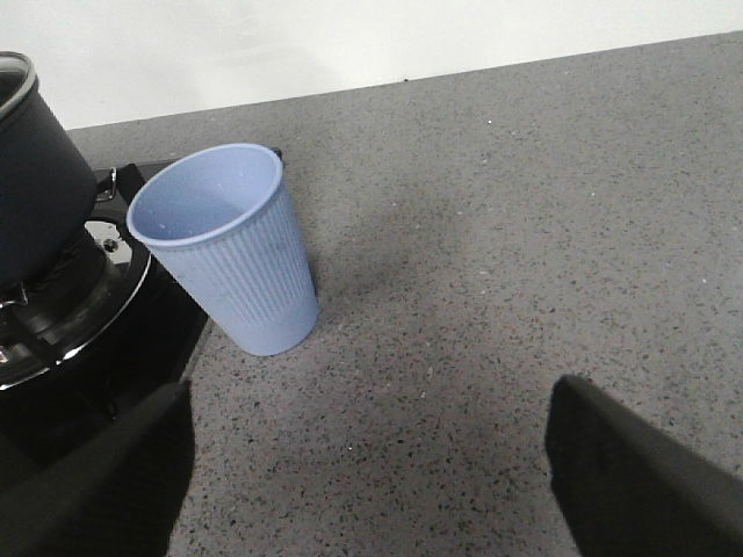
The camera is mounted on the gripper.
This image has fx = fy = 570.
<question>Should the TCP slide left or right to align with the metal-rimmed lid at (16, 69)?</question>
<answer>left</answer>
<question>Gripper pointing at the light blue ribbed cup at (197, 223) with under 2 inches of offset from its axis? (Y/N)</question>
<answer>N</answer>
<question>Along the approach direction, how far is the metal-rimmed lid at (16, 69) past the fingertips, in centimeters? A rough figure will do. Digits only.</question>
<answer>28</answer>
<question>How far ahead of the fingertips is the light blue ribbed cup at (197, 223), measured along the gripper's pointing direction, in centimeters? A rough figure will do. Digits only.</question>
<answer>22</answer>
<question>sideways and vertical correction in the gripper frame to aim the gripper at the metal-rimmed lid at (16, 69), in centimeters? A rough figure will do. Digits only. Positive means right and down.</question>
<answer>-22, -6</answer>
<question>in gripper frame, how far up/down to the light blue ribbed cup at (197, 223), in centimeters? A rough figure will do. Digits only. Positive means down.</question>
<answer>2</answer>
